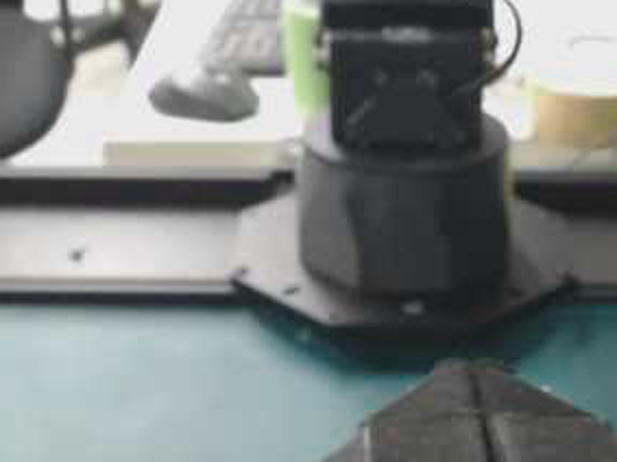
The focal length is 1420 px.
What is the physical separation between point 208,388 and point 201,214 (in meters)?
0.202

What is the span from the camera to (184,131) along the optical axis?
0.989 metres

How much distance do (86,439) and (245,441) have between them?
0.069 m

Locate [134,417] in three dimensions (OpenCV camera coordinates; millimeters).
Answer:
(-78, 83, 631)

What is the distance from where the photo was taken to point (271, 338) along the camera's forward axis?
0.690m

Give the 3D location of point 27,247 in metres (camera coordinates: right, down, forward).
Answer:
(-0.157, 0.010, 0.804)

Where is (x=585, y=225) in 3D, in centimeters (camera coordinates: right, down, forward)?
(15.4, -0.3, 78.6)

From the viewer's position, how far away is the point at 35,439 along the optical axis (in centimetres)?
61.7

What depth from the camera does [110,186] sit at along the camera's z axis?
0.849m

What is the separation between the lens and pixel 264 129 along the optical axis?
990mm

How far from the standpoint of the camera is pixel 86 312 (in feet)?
2.367

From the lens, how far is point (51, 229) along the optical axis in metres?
0.821

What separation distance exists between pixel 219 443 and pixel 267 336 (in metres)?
0.093

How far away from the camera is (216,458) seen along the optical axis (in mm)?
600

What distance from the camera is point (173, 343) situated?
0.689 metres

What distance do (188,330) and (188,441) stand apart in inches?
3.88
